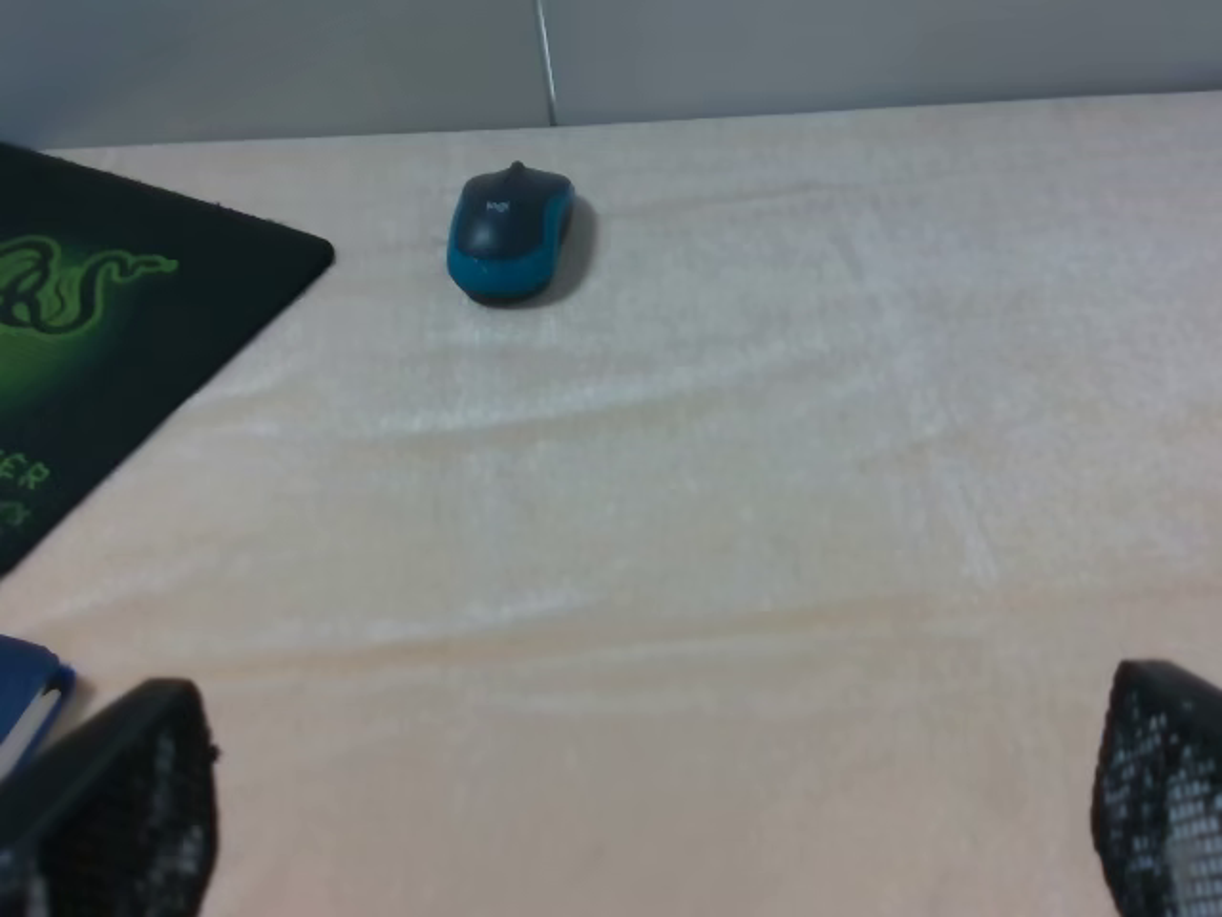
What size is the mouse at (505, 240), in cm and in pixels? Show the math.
Real size ≈ 7.5 cm
Endpoints: (486, 304), (527, 167)
Size in the image = √((527 − 486)² + (304 − 167)²) = 143 px
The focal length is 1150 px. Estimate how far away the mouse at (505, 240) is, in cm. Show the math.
Depth = focal length × real size / size in the image = 1150 × 7.5 / 143 = 60.3 cm
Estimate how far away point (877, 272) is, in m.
0.559
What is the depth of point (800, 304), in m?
0.547
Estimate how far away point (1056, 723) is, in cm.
39.0
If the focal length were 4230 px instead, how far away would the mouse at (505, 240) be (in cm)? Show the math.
Depth = focal length × real size / size in the image = 4230 × 7.5 / 143 = 221.9 cm
